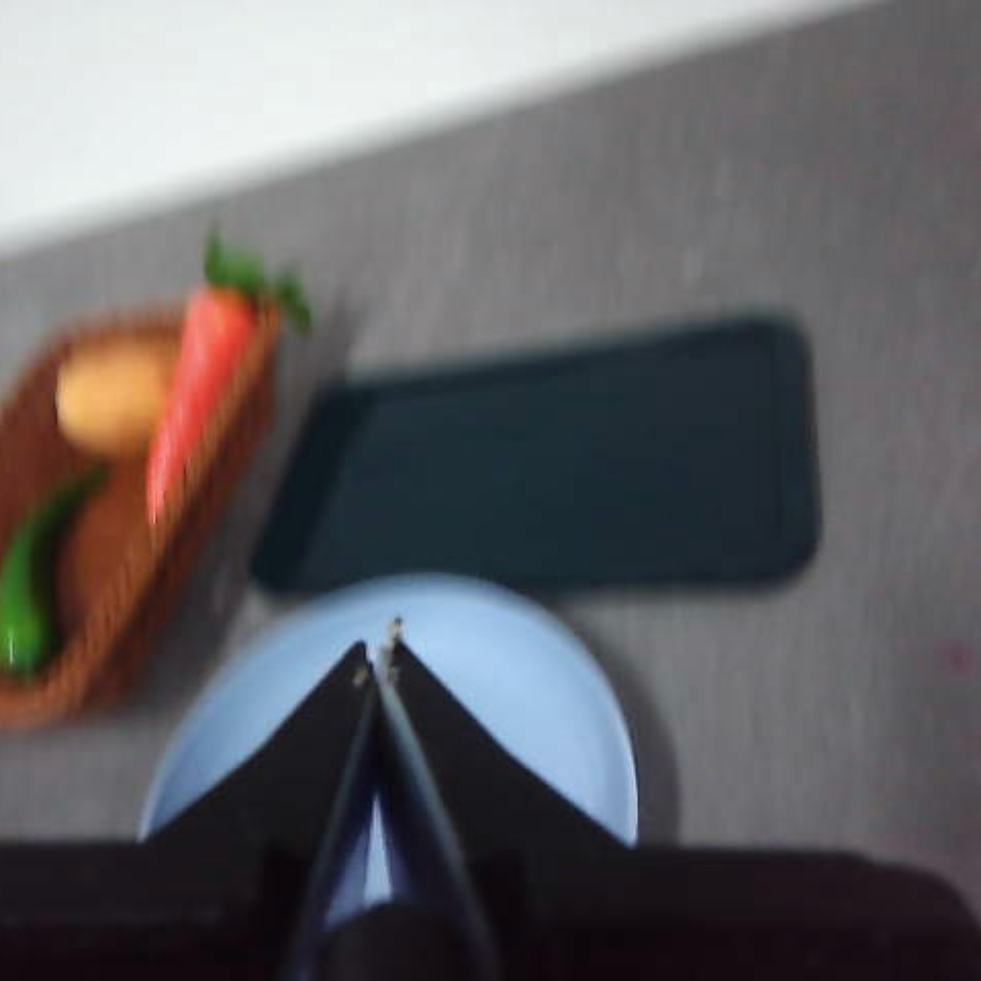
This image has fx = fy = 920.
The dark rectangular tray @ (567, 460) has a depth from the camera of 442 millimeters.
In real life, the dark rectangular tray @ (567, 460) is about 270 millimeters long.
